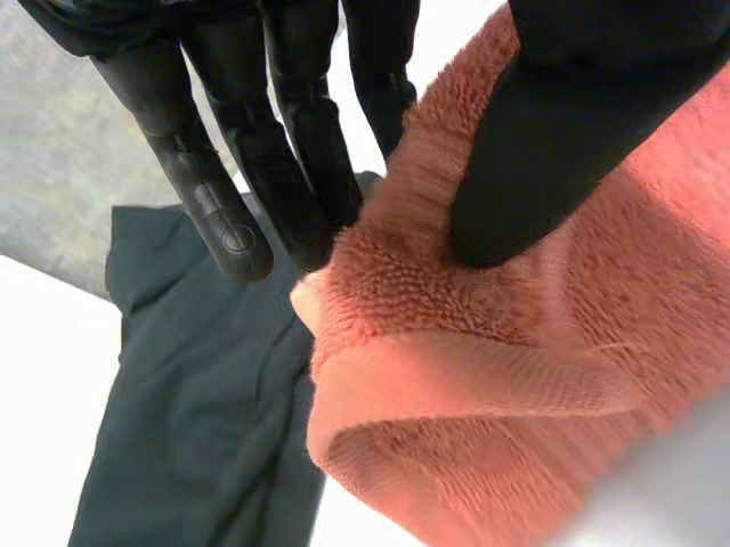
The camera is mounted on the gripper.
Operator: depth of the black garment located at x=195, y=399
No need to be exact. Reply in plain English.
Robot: In this image, the depth of the black garment located at x=195, y=399 is roughly 28 cm.
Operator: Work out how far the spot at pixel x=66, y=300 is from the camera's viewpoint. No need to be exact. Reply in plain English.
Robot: The spot at pixel x=66, y=300 is at a depth of 65 cm.
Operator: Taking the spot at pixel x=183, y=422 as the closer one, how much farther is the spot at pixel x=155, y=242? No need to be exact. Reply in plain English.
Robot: The difference in camera distance, the spot at pixel x=155, y=242 minus the spot at pixel x=183, y=422, is 19 cm.
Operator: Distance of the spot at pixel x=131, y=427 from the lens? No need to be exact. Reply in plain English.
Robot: The distance from the camera to the spot at pixel x=131, y=427 is 27 cm.
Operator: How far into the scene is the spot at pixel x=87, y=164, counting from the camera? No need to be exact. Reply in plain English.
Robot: The spot at pixel x=87, y=164 sits 63 cm from the camera.
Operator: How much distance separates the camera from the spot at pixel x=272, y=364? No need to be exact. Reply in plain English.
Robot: The distance between the camera and the spot at pixel x=272, y=364 comes out to 28 cm.
